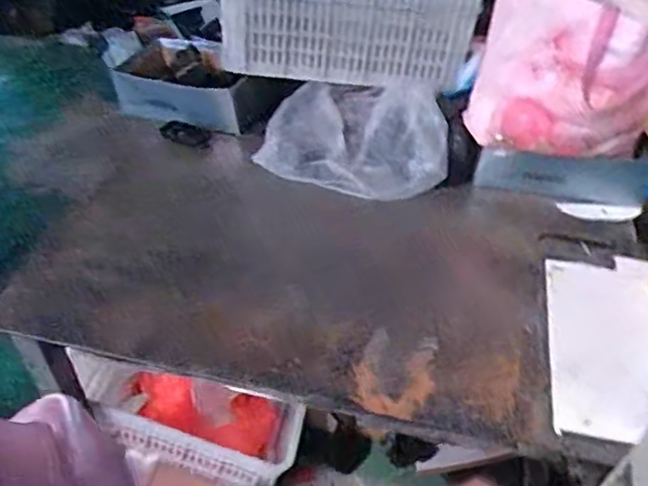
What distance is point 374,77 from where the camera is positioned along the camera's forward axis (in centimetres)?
125.8

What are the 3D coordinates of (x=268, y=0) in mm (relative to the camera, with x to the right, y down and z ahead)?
(-101, -440, 1152)

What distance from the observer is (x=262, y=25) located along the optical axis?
118.2cm

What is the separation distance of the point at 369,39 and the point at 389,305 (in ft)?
1.714

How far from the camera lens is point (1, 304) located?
0.981 metres

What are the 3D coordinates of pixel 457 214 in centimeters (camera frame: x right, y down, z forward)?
(23.8, -5.1, 113.5)

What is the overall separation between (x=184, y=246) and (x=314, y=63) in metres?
0.437

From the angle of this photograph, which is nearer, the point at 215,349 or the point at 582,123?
the point at 215,349

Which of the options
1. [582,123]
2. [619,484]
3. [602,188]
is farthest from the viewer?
[602,188]

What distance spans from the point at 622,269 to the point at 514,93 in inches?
13.21

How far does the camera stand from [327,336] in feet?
3.036

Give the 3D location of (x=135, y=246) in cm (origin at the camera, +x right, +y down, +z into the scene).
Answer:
(-38.7, 0.8, 130.8)

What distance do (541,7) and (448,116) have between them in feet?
0.818

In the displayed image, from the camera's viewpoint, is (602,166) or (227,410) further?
(227,410)

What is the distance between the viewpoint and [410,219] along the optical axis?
3.736ft

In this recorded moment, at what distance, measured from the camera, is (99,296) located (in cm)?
98.8

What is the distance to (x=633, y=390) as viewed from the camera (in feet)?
2.785

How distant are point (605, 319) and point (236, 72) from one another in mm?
808

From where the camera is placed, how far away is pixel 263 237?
117.9 centimetres

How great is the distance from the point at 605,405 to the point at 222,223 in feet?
2.400

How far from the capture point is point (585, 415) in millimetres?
826

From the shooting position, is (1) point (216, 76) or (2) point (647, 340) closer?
(2) point (647, 340)

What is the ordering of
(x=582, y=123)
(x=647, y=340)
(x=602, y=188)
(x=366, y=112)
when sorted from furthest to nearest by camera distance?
1. (x=366, y=112)
2. (x=602, y=188)
3. (x=582, y=123)
4. (x=647, y=340)
